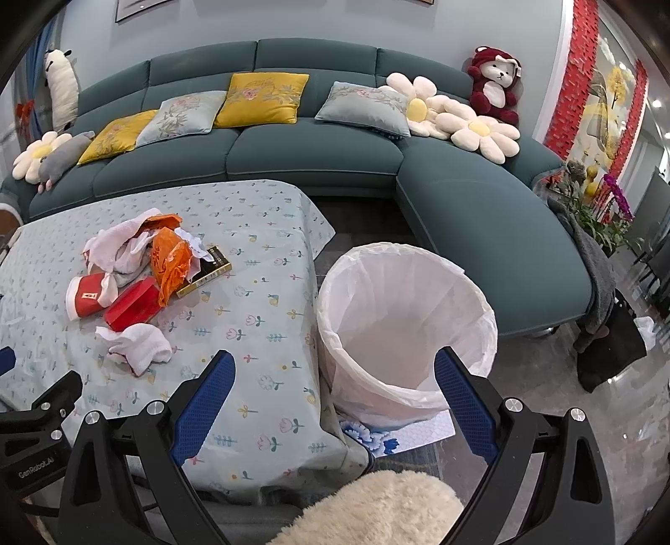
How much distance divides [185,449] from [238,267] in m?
0.328

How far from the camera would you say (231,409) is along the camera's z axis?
231 mm

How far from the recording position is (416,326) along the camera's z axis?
46.9cm

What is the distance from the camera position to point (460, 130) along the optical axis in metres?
1.099

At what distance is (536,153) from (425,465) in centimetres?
153.8

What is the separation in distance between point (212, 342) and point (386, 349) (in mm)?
328

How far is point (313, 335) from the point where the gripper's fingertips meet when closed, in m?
0.192

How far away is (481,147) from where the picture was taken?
106.9 centimetres

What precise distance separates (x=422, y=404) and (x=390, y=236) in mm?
1020

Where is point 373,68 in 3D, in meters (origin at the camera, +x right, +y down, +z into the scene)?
(0.220, -1.265, 1.149)

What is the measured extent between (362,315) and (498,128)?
4.724 feet

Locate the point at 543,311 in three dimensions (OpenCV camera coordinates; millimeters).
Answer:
(522, 74, 501)

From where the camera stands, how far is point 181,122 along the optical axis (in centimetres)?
85.0

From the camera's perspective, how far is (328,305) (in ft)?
0.996

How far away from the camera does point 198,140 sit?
2.813ft

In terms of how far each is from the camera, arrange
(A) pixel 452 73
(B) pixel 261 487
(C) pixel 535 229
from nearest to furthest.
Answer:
(B) pixel 261 487 → (C) pixel 535 229 → (A) pixel 452 73

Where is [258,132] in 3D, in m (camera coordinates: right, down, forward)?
(-0.329, -0.624, 0.924)

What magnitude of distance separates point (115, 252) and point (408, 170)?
3.096 ft

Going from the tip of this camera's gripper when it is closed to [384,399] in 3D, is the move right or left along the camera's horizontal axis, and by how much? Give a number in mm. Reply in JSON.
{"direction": "right", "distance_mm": 47}

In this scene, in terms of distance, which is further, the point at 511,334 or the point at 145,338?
the point at 511,334

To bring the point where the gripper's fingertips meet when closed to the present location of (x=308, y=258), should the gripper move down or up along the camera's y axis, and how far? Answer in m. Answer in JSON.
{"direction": "up", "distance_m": 0.074}

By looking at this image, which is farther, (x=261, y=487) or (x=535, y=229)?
(x=535, y=229)

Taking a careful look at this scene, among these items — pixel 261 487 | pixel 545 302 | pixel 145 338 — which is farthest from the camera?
pixel 545 302

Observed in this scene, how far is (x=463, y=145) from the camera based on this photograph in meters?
1.071

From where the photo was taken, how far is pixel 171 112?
849 millimetres

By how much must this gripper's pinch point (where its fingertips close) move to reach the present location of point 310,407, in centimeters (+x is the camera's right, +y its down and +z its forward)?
(-2.8, 9.2, 11.5)

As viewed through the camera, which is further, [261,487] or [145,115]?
[145,115]
